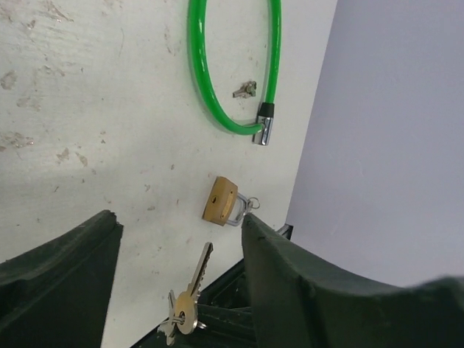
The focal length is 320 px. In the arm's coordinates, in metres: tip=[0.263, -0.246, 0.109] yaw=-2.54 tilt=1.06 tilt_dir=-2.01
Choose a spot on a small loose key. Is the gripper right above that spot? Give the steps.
Small loose key: at (245, 90)
Where the gripper would land: (48, 170)
Gap right in the picture ≈ 0.264 m
Gap up in the picture ≈ 0.017 m
Picture right, in the arm's axes = (cos(yaw), sin(yaw)) = (cos(-2.54), sin(-2.54)) = (-0.824, -0.566)
Picture up, in the arm's axes = (-sin(yaw), cos(yaw)) = (0.566, -0.824)
Move = gap right · picture right + gap up · picture up = 0.264 · (-0.824, -0.566) + 0.017 · (0.566, -0.824) = (-0.208, -0.163) m
New position = tip + move = (0.263, -0.246) + (-0.208, -0.163) = (0.055, -0.409) m
Distance to move = √((-0.208)² + (-0.163)²) = 0.264 m
Lined up (within 0.02 m)? 0.264 ≥ 0.02, so no
